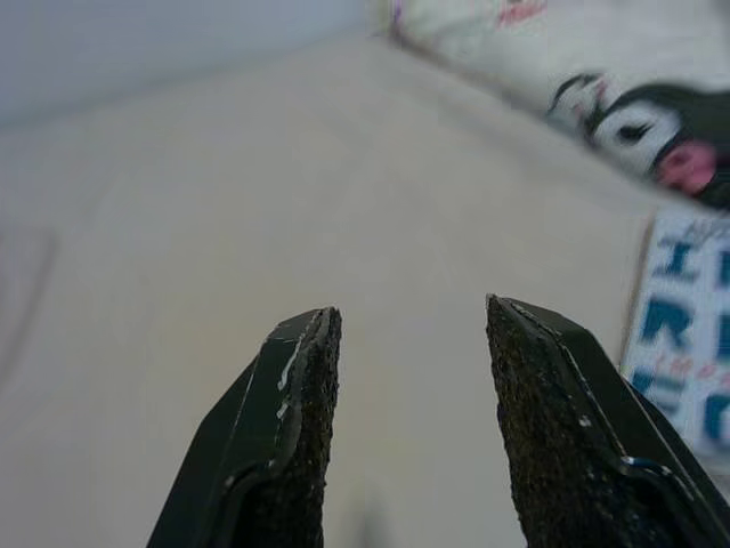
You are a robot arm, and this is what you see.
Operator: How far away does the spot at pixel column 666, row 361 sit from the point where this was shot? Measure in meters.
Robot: 0.266 m.
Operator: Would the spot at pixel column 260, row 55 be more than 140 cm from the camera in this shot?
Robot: No.
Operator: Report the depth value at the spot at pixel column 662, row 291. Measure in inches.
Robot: 12.0 in.
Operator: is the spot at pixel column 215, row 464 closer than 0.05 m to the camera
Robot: No.
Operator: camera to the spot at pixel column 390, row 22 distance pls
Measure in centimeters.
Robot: 72.4 cm.
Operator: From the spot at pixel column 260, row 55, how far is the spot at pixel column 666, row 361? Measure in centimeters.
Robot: 77.5 cm.
